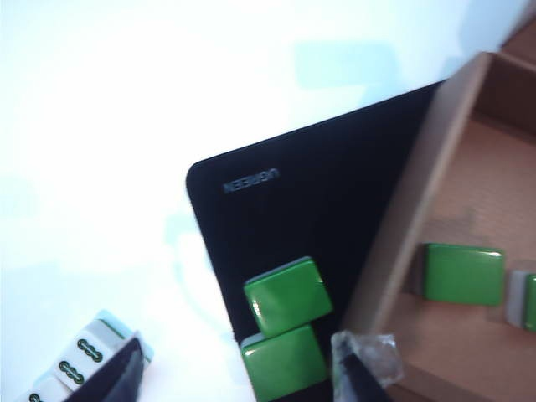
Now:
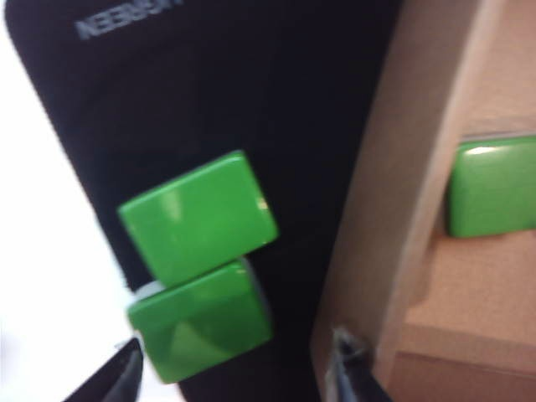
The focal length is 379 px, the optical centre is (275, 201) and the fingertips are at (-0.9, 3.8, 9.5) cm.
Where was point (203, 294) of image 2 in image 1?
[289, 343]
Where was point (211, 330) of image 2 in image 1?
[292, 368]
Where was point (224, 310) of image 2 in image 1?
[300, 355]
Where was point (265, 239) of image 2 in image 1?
[324, 311]
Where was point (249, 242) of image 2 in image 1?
[315, 312]
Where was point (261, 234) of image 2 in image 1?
[323, 308]
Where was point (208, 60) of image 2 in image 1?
[292, 205]
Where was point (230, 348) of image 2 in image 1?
[303, 382]
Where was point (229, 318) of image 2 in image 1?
[303, 361]
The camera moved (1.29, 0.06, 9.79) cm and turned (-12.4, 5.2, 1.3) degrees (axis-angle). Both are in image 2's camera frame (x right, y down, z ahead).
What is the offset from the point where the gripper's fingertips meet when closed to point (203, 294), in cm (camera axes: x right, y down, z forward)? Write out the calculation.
Same point in image 1: (289, 343)
Lens distortion: small
Without the rotation = (289, 343) rotated by (12.4, -5.2, -1.3) degrees = (257, 255)
Disparity in x = 257 - 203 = 54 px
Pixels from centre = 257 - 275 = -18 px
Depth = (focal length × move right - pixels from centre × move ahead) / disparity = (379 × 1.29 - (-18) × 9.79) / 54 = (488.91 - (-176.22)) / 54 = 665.13 / 54 = 12.3 cm
Right of the camera = (x - centre x) × depth / focal length = (203 - 275) × 12.3 / 379 = -2.3 cm
Down from the camera = (y - centre y) × depth / focal length = (294 - 201) × 12.3 / 379 = 3.0 cm
Offset = (right, down, depth) - fingertips = (-2.3, 3.0, 12.3) - (-0.9, 3.8, 9.5) = (-1.4, -0.8, 2.8) cm
Is that point where the fingertips would close? no
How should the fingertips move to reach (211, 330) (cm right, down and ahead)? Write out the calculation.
Same point in image 1: (292, 368)
Lens distortion: small
Without the rotation = (292, 368) rotated by (12.4, -5.2, -1.3) degrees = (260, 277)
Disparity in y = 277 - 330 = -53 px
Pixels from centre = 277 - 201 = 76 px
Depth = (focal length × move down - pixels from centre × move ahead) / disparity = (379 × 0.06 - 76 × 9.79) / (-53) = (22.74 - 744.04) / (-53) = -721.3 / (-53) = 13.6 cm
Right of the camera = (x - centre x) × depth / focal length = (211 - 275) × 13.6 / 379 = -2.3 cm
Down from the camera = (y - centre y) × depth / focal length = (330 - 201) × 13.6 / 379 = 4.6 cm
Offset = (right, down, depth) - fingertips = (-2.3, 4.6, 13.6) - (-0.9, 3.8, 9.5) = (-1.4, 0.8, 4.1) cm
Is that point where the fingertips would close? no
